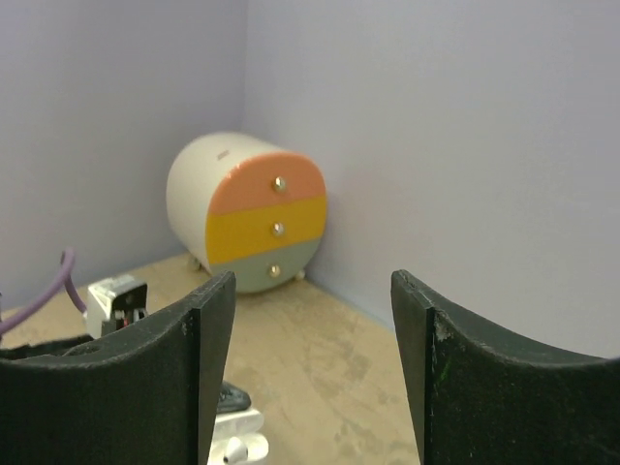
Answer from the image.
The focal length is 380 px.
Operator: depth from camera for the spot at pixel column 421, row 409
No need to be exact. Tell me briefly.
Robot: About 11 cm from the camera.
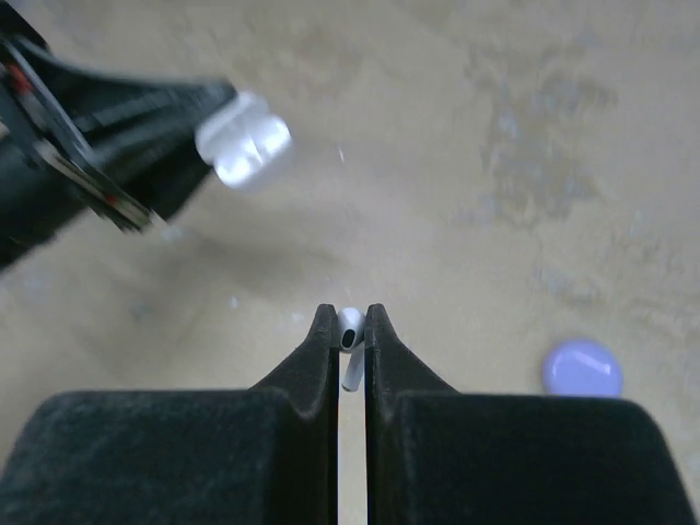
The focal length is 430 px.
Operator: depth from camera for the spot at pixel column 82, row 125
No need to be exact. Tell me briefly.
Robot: About 21 cm from the camera.
